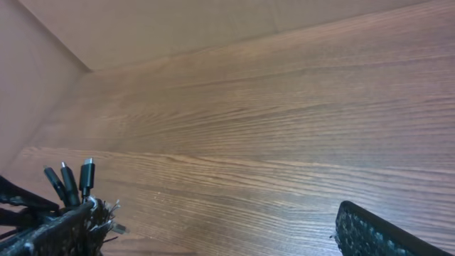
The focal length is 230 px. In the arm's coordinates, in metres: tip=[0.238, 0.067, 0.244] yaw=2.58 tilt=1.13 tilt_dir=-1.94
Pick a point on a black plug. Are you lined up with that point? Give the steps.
Black plug: pixel (87, 168)
Where the gripper would land if lowered vertically: below the image
Gap right in the image ≈ -0.147 m
Gap up in the image ≈ 0.066 m
Image right, in the arm's axes = (cos(yaw), sin(yaw)) = (cos(2.58), sin(2.58)) = (-0.846, 0.533)
Image up, in the arm's axes = (-sin(yaw), cos(yaw)) = (-0.533, -0.846)
Move = gap right × image right + gap up × image up = -0.147 × (-0.846, 0.533) + 0.066 × (-0.533, -0.846) = (0.089, -0.134) m
Goal = tip + move = (0.238, 0.067) + (0.089, -0.134) = (0.327, -0.067) m
Length of the move = √(0.089² + (-0.134)²) = 0.161 m
Lined up (within 0.02 m)? 0.161 ≥ 0.02, so no
